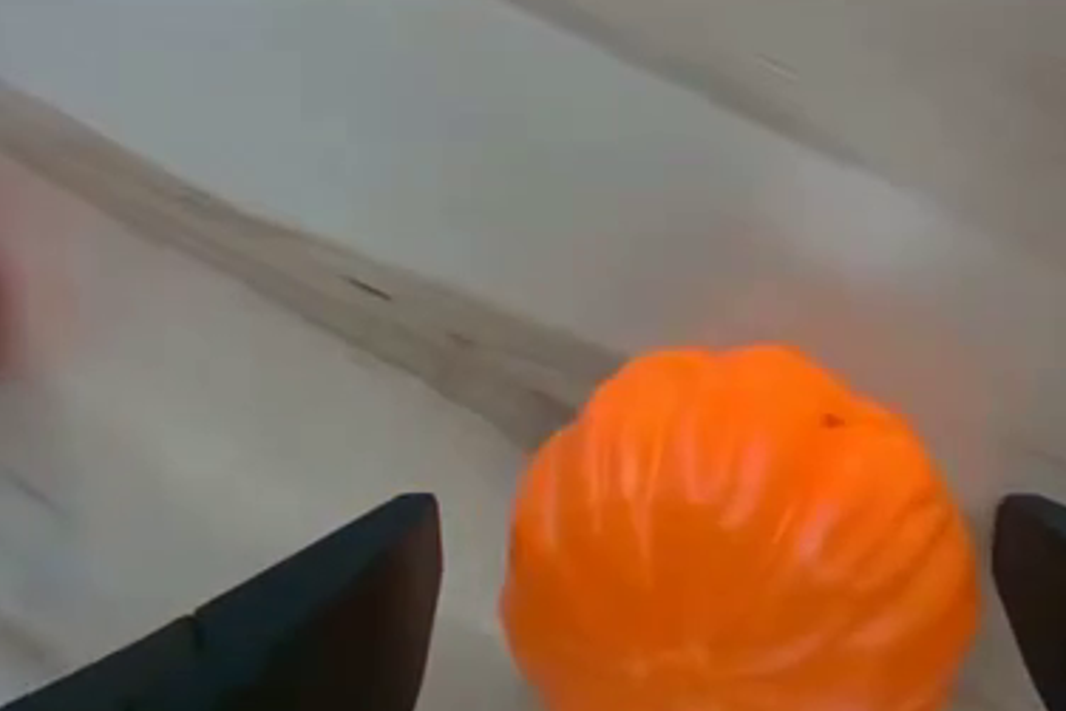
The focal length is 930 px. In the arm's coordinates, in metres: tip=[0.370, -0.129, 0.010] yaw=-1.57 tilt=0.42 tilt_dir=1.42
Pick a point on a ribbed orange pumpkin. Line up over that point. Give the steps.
Ribbed orange pumpkin: at (741, 593)
Spot straight below the gripper: (748, 534)
Gap right in the picture ≈ 0.006 m
Gap up in the picture ≈ 0.003 m
Picture right, in the arm's axes = (cos(yaw), sin(yaw)) = (cos(-1.57), sin(-1.57)) = (0.001, -1.000)
Picture up, in the arm's axes = (-sin(yaw), cos(yaw)) = (1.000, 0.001)
Move = gap right · picture right + gap up · picture up = 0.006 · (0.001, -1.000) + 0.003 · (1.000, 0.001) = (0.003, -0.006) m
Target = tip + move = (0.370, -0.129) + (0.003, -0.006) = (0.373, -0.135) m
Distance to move = √(0.003² + (-0.006)²) = 0.007 m
Lined up before moving (within 0.02 m)? 0.007 < 0.02, so yes
